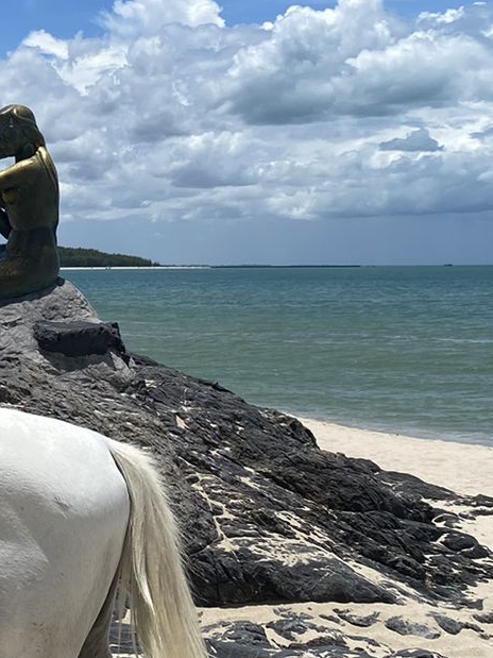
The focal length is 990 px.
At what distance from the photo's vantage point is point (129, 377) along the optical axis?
825 cm

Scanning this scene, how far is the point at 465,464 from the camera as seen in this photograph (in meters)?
13.1

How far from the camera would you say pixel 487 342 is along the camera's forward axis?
119ft

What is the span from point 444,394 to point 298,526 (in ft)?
50.9

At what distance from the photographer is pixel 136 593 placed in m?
3.10

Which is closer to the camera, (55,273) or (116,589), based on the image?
(116,589)

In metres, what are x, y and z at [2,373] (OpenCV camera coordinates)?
(-1.66, 0.30, 6.78)

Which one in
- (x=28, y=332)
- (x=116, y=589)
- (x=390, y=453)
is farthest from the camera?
(x=390, y=453)

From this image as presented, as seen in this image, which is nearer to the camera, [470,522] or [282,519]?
[282,519]

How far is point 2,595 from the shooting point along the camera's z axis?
2799 millimetres

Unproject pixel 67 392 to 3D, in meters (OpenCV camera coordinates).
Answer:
(-1.25, 0.45, 6.97)

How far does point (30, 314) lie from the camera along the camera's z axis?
9177 mm

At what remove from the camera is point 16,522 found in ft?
9.31

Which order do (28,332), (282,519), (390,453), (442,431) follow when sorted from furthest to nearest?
(442,431) > (390,453) > (28,332) > (282,519)

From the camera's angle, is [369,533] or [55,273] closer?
[369,533]

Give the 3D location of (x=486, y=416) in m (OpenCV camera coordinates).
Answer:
(4.54, 1.65, 18.86)

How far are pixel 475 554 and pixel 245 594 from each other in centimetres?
288

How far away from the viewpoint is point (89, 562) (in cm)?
294

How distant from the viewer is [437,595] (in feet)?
23.0

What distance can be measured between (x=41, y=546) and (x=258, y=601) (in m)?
3.47

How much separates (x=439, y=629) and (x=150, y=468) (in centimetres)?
361

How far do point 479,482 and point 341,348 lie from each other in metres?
21.6

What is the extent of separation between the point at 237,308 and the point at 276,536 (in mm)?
57531
